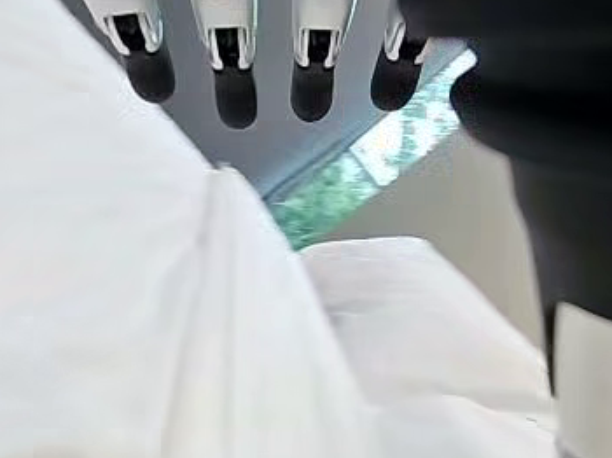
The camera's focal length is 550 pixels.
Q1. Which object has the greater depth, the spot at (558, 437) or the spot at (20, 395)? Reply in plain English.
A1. The spot at (20, 395), it's more distant.

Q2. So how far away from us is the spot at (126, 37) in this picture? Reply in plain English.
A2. I'd estimate 15.1 cm.

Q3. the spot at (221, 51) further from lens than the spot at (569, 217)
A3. yes

